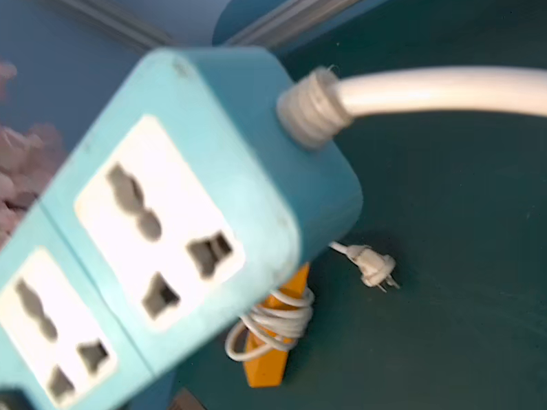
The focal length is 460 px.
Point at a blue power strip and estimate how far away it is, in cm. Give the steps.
Location: (184, 212)
Endpoints: (57, 174), (199, 346)
Size in the image = sqrt((199 - 57)**2 + (346 - 174)**2) = 223 px
Actual size ~ 4.9 cm
Distance = focal length * actual size / size in the image = 460 * 4.9 / 223 = 10.1 cm
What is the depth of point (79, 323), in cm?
11.4
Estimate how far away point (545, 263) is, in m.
0.341
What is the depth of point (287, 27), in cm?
60.6
